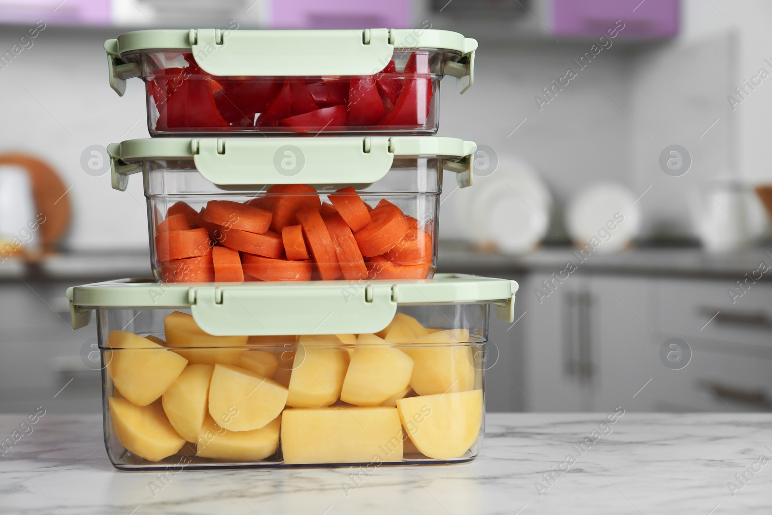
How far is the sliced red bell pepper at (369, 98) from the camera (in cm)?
85.8
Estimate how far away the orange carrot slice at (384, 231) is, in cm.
84.8
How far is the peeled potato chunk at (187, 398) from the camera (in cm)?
80.7
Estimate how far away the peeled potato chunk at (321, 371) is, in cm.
81.2
